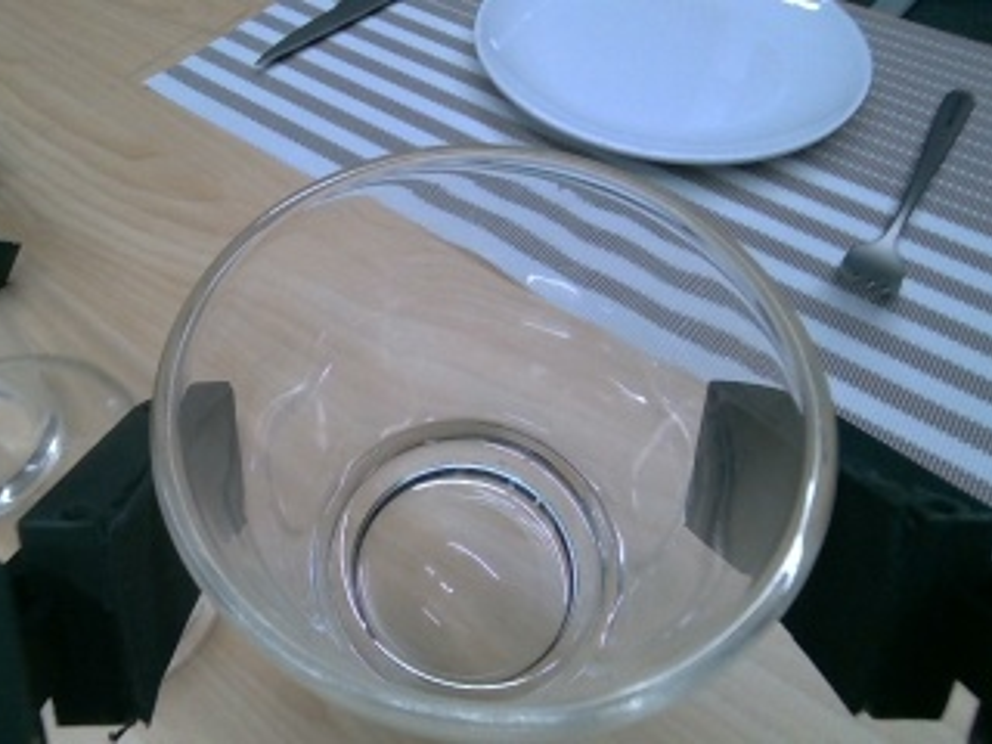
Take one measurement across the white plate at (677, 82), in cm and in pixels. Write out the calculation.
Physical size ≈ 18.4 cm
Edge pixels: (494, 82), (869, 82)
Size in pixels = 869 − 494 = 375 px
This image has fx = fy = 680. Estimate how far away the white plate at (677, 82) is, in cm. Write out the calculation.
Depth = focal length × physical size / size in pixels = 680 × 18.4 / 375 = 33.4 cm
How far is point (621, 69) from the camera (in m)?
0.36
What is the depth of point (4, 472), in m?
0.24
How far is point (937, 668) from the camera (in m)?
0.07
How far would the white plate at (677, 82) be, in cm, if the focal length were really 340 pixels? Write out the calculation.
Depth = focal length × physical size / size in pixels = 340 × 18.4 / 375 = 16.7 cm
